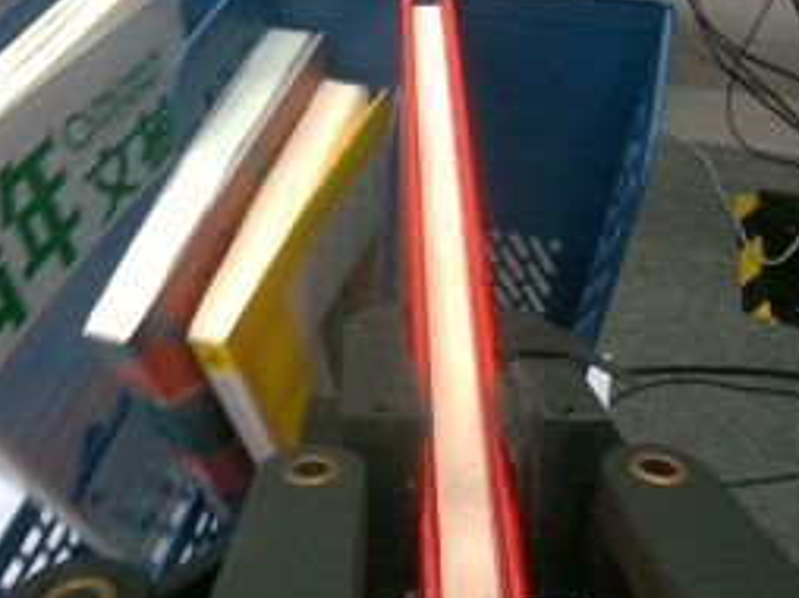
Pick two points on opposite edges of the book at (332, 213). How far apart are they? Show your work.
Actual size ≈ 15.6 cm
Endpoints: (232, 415), (388, 103)
Size in pixels = √((388 - 232)² + (415 - 103)²) = 349 px
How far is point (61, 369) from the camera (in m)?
0.300
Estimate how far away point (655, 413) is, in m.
1.172
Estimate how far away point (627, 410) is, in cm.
117.7
